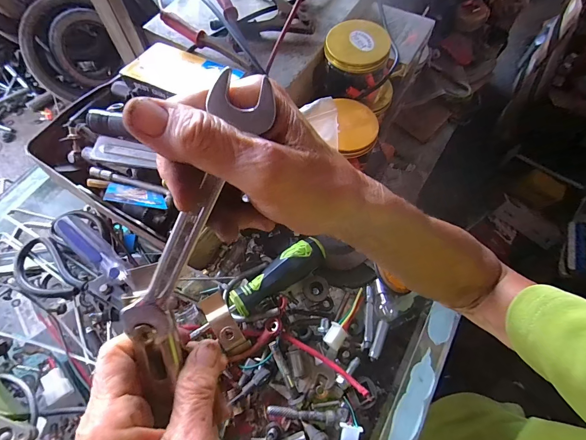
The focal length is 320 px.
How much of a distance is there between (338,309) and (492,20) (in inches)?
31.75

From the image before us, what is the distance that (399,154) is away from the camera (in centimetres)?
59.8

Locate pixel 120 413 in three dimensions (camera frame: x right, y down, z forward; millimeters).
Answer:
(-85, 95, 157)

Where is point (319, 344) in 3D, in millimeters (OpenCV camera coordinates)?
(27, 127, 327)

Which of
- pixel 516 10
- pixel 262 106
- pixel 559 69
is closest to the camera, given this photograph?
pixel 262 106

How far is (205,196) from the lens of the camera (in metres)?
0.152

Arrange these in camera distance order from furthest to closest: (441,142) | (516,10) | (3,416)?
(516,10)
(441,142)
(3,416)

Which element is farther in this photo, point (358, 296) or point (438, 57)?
point (438, 57)

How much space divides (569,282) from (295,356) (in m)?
1.137

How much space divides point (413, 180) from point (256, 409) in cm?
43.0

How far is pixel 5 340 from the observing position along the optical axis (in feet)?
1.062

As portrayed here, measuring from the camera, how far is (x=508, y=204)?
119.3cm

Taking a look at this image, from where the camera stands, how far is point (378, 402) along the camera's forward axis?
31.0 centimetres

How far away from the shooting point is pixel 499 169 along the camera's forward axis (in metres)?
1.282

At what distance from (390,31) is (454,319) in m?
0.413

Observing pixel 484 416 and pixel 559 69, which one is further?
pixel 559 69

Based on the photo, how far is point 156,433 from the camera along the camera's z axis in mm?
163

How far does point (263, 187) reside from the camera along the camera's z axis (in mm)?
135

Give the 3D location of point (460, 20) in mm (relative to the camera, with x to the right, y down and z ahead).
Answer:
(358, -428, 685)

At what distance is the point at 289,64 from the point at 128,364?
1.232 ft

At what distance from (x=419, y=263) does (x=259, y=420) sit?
20.8 cm

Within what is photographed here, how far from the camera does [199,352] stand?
193 millimetres
